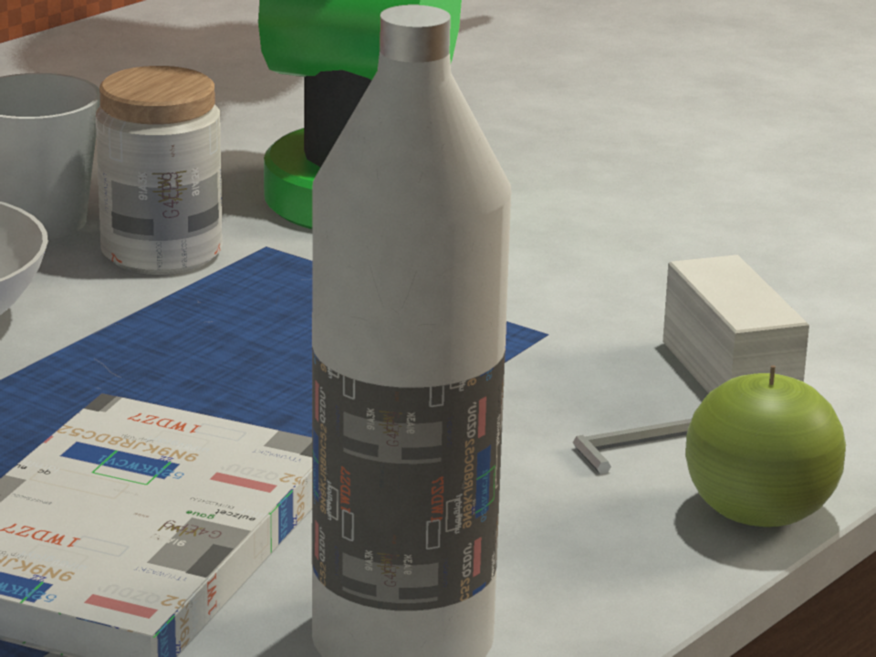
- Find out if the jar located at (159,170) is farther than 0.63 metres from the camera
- yes
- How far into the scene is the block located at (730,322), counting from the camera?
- about 1.36 metres
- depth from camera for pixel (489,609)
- about 1.13 metres
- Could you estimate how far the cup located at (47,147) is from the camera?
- about 1.54 metres
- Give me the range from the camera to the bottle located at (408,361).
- about 1.05 metres
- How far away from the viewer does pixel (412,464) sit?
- about 1.07 metres
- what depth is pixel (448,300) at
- about 1.04 metres
